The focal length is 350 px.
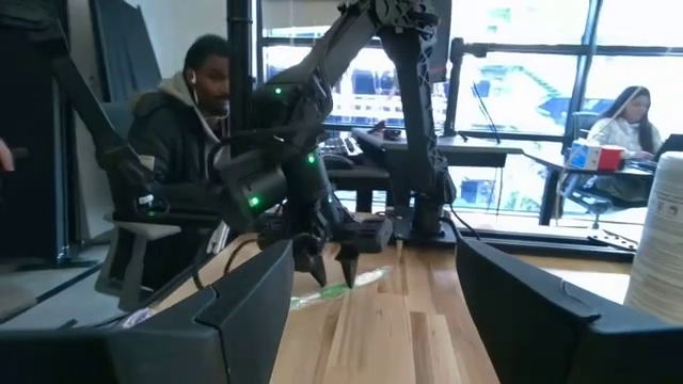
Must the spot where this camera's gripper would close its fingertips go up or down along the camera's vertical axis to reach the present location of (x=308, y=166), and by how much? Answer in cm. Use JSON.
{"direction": "up", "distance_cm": 4.7}

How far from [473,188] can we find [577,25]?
1.73 meters

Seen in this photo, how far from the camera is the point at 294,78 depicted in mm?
391

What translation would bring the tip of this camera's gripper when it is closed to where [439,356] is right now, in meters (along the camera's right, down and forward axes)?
(0.085, 0.156, 0.253)

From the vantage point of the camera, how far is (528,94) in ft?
10.79

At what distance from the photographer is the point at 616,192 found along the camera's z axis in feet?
7.90

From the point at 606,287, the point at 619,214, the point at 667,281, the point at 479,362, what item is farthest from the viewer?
the point at 619,214

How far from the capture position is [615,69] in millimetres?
3101

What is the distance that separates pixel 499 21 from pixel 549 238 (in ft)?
10.52

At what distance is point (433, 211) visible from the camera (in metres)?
0.65

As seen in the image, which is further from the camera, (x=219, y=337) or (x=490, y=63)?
(x=490, y=63)

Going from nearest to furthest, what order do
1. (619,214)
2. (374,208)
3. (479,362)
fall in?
(479,362) → (374,208) → (619,214)

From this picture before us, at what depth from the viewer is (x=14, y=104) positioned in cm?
207.7

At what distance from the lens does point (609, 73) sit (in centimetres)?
311.3

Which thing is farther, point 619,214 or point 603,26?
point 603,26

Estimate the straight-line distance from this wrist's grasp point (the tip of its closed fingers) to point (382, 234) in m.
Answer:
0.31

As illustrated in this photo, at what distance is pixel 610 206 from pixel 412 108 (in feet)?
8.96

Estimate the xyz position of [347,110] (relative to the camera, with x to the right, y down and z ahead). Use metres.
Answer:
(-0.007, -0.811, 3.462)

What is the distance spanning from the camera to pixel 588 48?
10.223ft

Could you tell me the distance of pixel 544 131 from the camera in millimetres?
3319

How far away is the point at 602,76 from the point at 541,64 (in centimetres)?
53.8

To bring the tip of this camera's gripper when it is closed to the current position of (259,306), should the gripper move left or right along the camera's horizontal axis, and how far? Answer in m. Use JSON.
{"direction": "left", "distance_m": 0.030}

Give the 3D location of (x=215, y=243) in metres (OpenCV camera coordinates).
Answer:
(-0.230, 0.090, 0.596)

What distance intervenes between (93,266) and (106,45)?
1453 mm

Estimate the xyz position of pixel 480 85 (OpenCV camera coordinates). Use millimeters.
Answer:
(1296, -1031, 3363)

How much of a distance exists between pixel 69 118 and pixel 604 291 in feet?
9.31

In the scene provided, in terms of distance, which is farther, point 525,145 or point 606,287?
point 525,145
